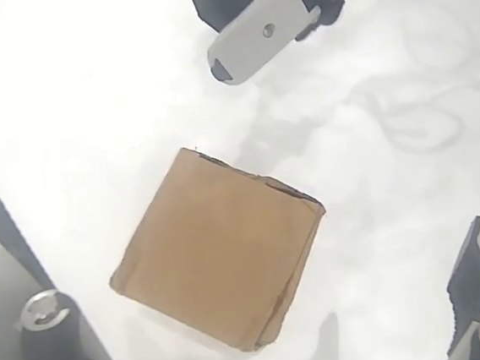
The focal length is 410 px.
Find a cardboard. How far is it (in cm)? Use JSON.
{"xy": [216, 253], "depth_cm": 19.7}
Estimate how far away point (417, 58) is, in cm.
34.2
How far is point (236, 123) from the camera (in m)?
0.315
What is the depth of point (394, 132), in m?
0.317
